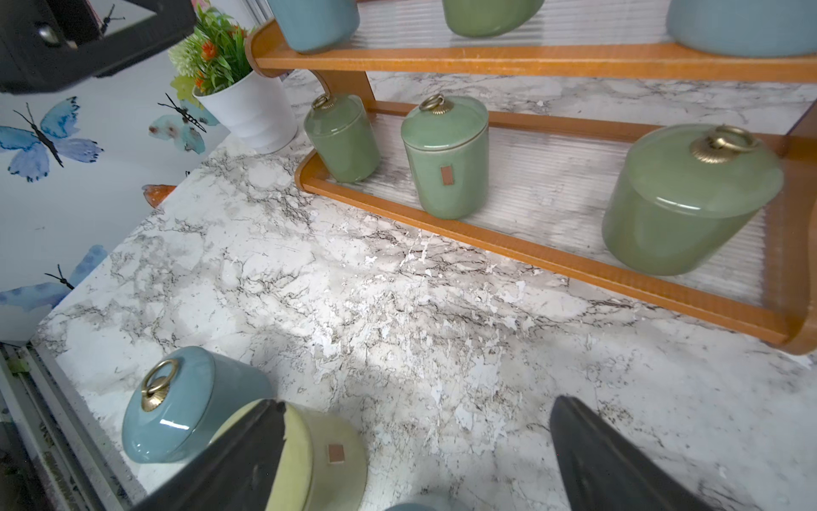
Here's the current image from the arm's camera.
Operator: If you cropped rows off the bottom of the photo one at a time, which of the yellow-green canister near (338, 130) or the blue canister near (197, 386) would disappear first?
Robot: the blue canister
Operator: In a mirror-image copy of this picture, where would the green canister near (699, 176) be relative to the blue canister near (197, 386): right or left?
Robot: left
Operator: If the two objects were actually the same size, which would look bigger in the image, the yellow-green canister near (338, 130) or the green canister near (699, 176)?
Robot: the green canister
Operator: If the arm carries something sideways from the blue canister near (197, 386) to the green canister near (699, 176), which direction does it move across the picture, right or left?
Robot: right
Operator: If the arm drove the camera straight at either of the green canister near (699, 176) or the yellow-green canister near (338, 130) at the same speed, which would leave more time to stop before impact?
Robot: the yellow-green canister
